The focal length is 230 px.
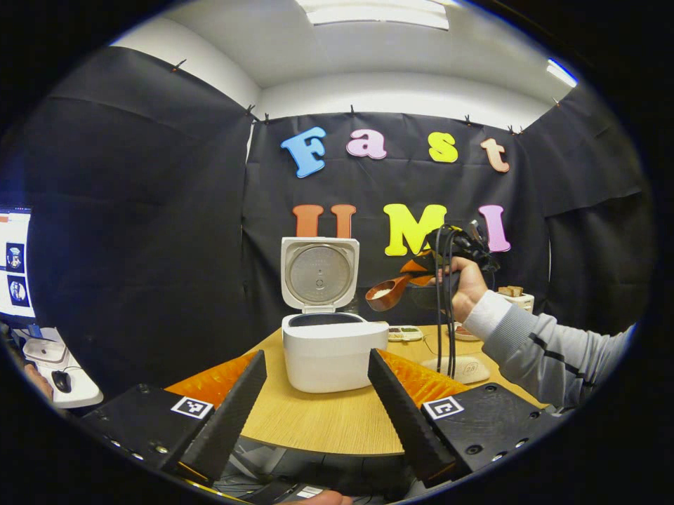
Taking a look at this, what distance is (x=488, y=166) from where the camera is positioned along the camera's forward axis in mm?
962

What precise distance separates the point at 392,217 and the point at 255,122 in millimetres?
1044

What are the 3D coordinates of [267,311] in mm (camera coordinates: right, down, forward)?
(-338, 328, 1018)

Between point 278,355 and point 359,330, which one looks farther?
point 278,355

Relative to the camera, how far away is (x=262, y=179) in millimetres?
1063

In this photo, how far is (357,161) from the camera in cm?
106.3

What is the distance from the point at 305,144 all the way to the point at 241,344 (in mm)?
1234

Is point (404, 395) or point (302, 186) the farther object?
point (302, 186)

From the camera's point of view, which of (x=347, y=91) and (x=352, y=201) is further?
(x=347, y=91)

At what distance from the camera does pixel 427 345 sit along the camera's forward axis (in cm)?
64.4

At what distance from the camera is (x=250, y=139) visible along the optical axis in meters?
1.076

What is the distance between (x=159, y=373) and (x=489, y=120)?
2.275 metres

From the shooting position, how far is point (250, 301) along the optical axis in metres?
1.023

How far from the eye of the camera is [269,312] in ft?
3.337

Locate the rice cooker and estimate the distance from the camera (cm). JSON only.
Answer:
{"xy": [327, 351], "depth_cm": 36.8}

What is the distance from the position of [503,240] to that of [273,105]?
196.3cm

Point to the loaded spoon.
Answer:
[389,292]

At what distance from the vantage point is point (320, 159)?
3.537ft

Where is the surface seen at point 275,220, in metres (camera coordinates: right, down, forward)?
(-0.298, -0.178, 1.054)

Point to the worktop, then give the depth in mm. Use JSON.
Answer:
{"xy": [320, 420], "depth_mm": 295}
